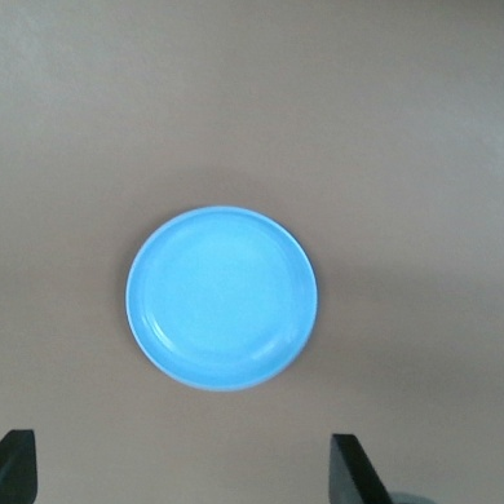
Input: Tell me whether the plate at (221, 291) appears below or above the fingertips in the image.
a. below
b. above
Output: b.
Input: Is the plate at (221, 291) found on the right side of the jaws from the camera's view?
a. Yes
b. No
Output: a.
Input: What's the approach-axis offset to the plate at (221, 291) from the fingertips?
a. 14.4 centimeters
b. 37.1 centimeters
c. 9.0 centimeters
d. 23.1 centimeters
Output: b.
